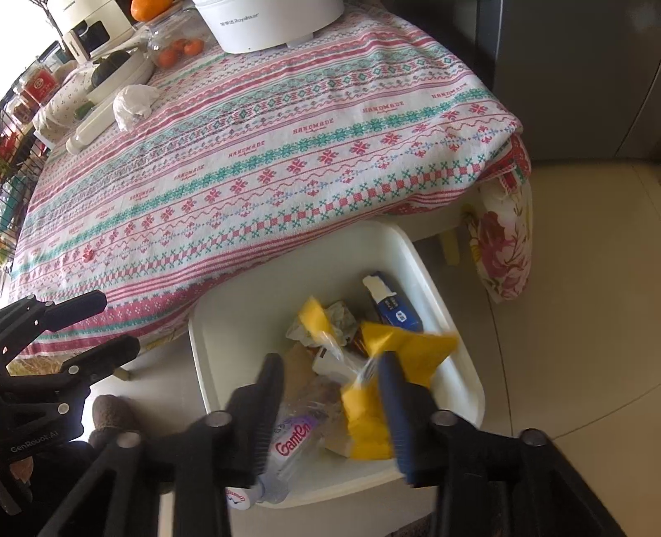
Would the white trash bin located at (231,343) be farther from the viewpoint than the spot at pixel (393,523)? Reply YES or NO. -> NO
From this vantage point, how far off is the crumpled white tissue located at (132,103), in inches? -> approx. 14.3 inches
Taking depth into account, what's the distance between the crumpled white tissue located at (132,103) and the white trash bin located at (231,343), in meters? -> approx. 0.415 meters
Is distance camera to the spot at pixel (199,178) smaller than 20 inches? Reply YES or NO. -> YES
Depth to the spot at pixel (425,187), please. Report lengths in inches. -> approx. 9.0 inches
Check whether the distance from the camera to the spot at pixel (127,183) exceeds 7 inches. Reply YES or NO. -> YES
